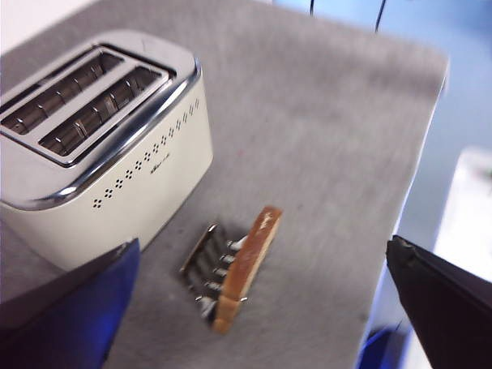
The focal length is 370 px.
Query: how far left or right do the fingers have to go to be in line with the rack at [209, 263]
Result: Left: 71 mm.
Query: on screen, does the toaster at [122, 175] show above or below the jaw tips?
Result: Above.
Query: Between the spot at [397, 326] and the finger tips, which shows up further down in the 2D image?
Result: The spot at [397, 326].
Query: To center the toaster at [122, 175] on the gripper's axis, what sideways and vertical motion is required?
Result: Left: 138 mm and down: 54 mm.
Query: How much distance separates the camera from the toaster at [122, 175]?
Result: 358 mm.
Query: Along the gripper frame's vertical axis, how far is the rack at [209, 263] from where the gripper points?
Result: Down: 196 mm.
